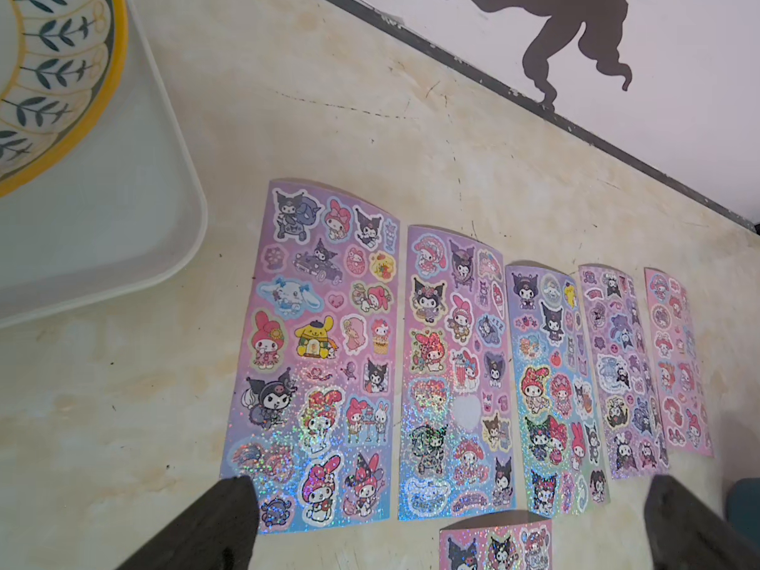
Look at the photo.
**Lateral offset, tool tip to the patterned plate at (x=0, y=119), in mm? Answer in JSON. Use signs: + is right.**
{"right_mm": -178}

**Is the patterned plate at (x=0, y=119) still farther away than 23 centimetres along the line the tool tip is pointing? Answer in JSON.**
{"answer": false}

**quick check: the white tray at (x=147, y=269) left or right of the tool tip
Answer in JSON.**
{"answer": "left"}

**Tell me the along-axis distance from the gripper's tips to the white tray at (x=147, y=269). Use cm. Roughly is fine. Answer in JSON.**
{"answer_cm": 11}

